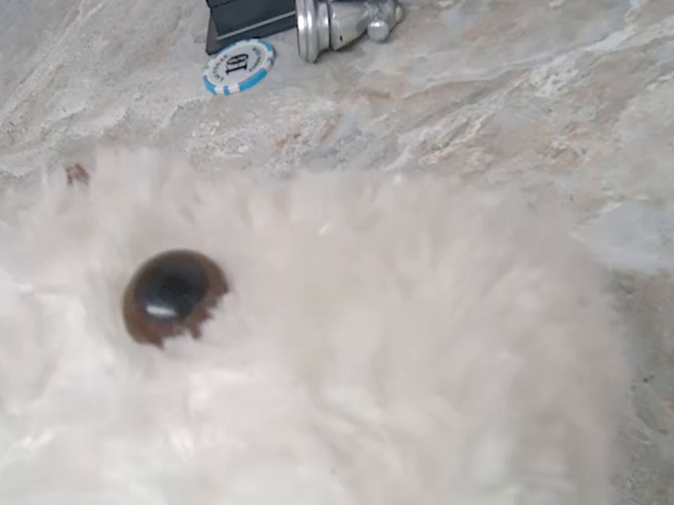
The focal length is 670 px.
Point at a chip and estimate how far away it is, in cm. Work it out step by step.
Location: (238, 69)
Edge pixels: (203, 85), (274, 50)
Size in pixels = sqrt((274 - 203)^2 + (85 - 50)^2) = 79 px
Actual size ≈ 4.2 cm
Depth = focal length * actual size / size in pixels = 670 * 4.2 / 79 = 35.6 cm
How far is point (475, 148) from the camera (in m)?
0.273
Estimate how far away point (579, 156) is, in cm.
25.3
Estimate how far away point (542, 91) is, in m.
0.278
